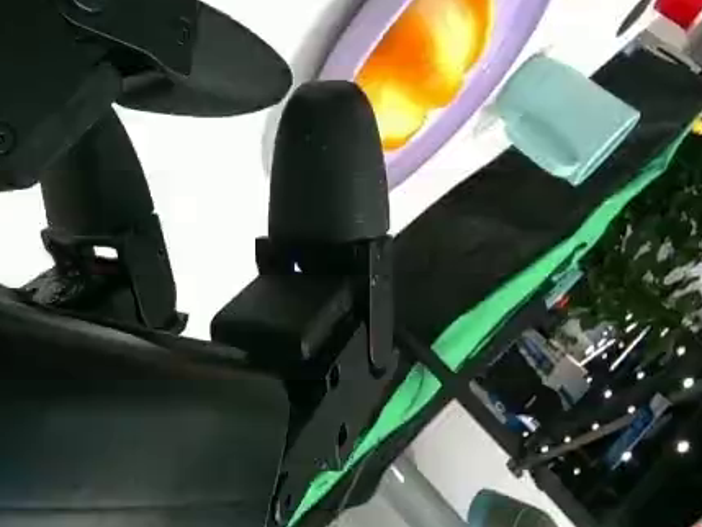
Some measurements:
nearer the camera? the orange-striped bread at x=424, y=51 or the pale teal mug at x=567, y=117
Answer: the orange-striped bread
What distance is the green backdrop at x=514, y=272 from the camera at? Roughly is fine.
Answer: roughly 100 centimeters
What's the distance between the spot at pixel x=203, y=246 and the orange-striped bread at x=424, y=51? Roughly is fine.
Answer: roughly 16 centimeters
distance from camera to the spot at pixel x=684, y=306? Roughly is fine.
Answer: roughly 413 centimeters
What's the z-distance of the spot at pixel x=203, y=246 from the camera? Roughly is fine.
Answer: roughly 34 centimeters
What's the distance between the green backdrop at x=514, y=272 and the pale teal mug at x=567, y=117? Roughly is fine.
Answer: roughly 50 centimeters
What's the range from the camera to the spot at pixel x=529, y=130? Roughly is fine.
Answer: roughly 53 centimeters
